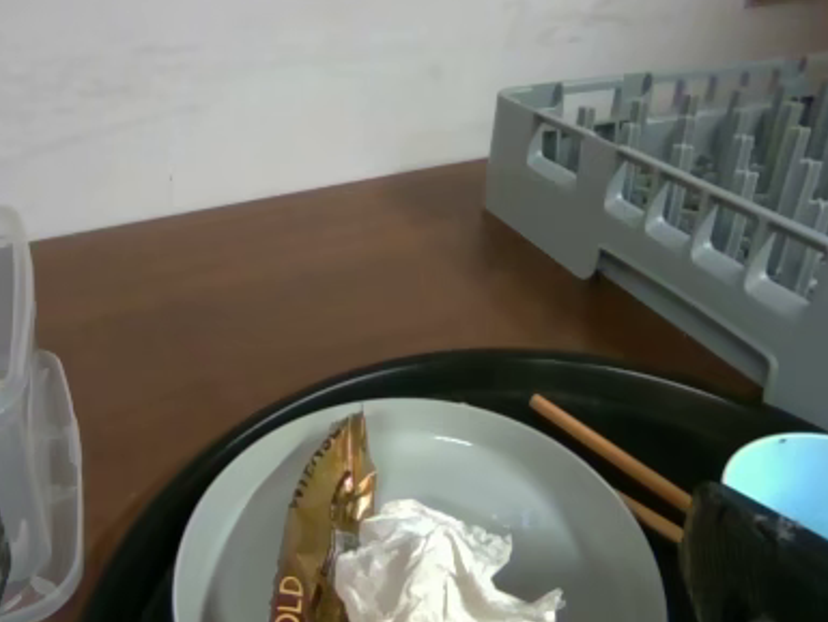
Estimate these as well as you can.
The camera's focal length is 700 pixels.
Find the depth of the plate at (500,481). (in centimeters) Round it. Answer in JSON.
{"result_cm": 33}
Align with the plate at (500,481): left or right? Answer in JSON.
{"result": "right"}
